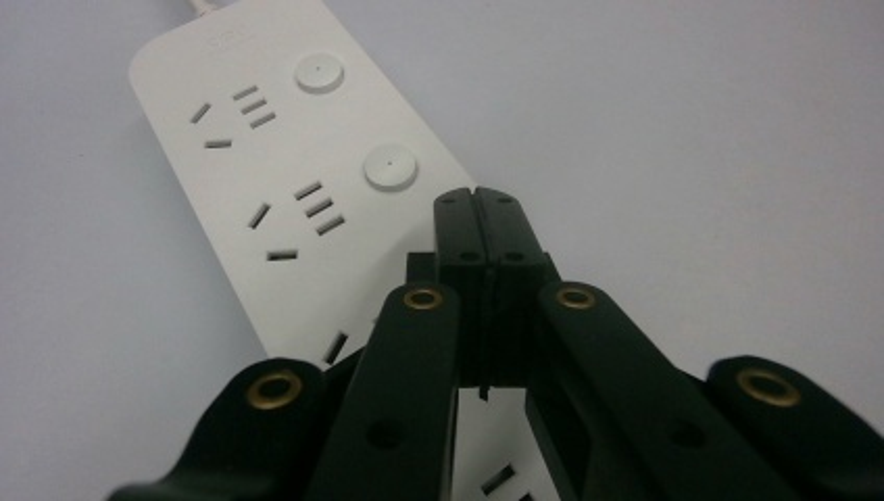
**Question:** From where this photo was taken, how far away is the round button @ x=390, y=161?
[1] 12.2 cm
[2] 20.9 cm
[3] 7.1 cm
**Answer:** [1]

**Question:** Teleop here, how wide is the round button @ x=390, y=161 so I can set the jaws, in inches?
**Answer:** 0.6 in

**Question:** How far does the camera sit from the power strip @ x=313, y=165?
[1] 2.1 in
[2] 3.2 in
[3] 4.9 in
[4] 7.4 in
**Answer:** [3]

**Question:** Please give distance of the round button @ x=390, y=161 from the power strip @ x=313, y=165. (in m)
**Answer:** 0.022 m

